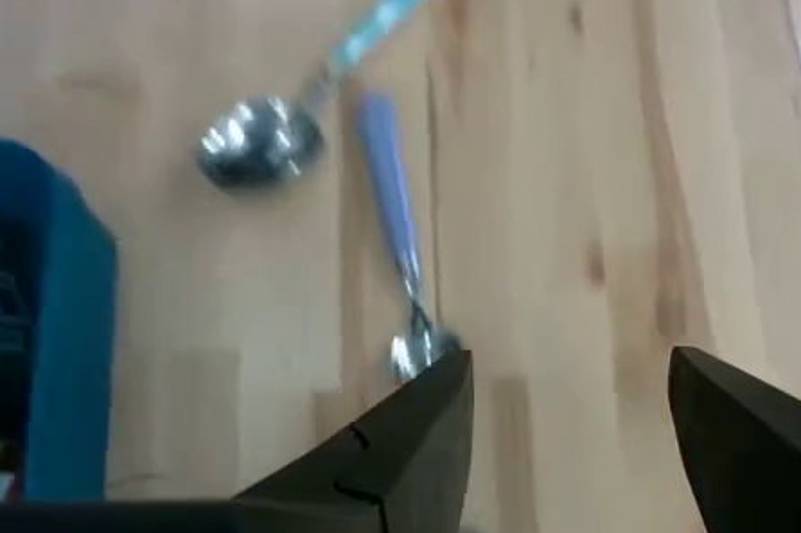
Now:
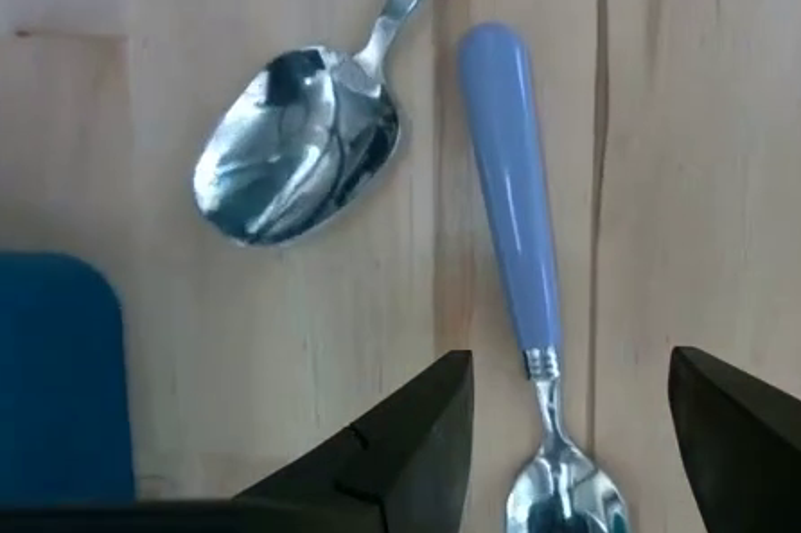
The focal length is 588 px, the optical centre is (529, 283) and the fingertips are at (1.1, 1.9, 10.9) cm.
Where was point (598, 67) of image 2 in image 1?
[430, 114]
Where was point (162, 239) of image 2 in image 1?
[162, 201]
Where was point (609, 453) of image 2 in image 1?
[450, 324]
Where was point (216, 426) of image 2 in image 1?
[183, 328]
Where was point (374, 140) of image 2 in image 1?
[309, 146]
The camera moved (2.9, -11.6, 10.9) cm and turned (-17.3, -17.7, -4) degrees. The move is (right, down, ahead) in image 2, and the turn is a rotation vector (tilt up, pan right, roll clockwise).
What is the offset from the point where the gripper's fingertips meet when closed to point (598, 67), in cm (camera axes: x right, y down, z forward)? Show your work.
Same point in image 1: (430, 114)
Lens distortion: small
Corrected for the turn = (430, 114) rotated by (17.3, 17.7, 4) degrees = (634, -106)
Parallax in y = -106 - 67 = -173 px
Pixels from centre = -106 - 283 = -389 px
Depth = (focal length × move down - pixels from centre × move ahead) / parallax = (588 × (-11.6) - (-389) × 10.9) / (-173) = (-6820.8 - (-4240.1)) / (-173) = -2580.7 / (-173) = 14.9 cm
Right of the camera = (x - centre x) × depth / focal length = (598 - 529) × 14.9 / 588 = 1.7 cm
Down from the camera = (y - centre y) × depth / focal length = (67 - 283) × 14.9 / 588 = -5.5 cm
From the fingertips = (right, down, depth) - fingertips = (1.7, -5.5, 14.9) - (1.1, 1.9, 10.9) = (0.6, -7.4, 4.0) cm
Between the fingers? no
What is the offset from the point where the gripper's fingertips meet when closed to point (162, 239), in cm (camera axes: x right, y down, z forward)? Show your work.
Same point in image 1: (162, 201)
Lens distortion: small
Corrected for the turn = (162, 201) rotated by (17.3, 17.7, 4) degrees = (371, 10)
Parallax in y = 10 - 239 = -229 px
Pixels from centre = 10 - 283 = -273 px
Depth = (focal length × move down - pixels from centre × move ahead) / parallax = (588 × (-11.6) - (-273) × 10.9) / (-229) = (-6820.8 - (-2975.7)) / (-229) = -3845.1 / (-229) = 16.8 cm
Right of the camera = (x - centre x) × depth / focal length = (162 - 529) × 16.8 / 588 = -10.5 cm
Down from the camera = (y - centre y) × depth / focal length = (239 - 283) × 16.8 / 588 = -1.3 cm
From the fingertips = (right, down, depth) - fingertips = (-10.5, -1.3, 16.8) - (1.1, 1.9, 10.9) = (-11.6, -3.2, 5.9) cm
Between the fingers? no
